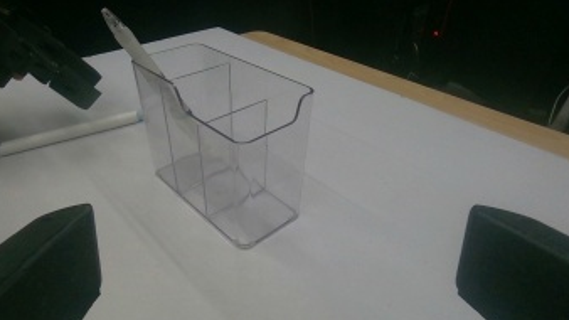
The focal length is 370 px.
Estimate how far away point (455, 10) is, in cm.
179.1
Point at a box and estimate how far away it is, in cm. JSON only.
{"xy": [196, 96], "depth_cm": 27.2}
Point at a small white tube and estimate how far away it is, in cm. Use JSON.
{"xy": [37, 140], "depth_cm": 36.2}
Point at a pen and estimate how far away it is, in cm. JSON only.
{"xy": [125, 36], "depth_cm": 24.8}
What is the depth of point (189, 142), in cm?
24.4
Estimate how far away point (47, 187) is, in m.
0.315
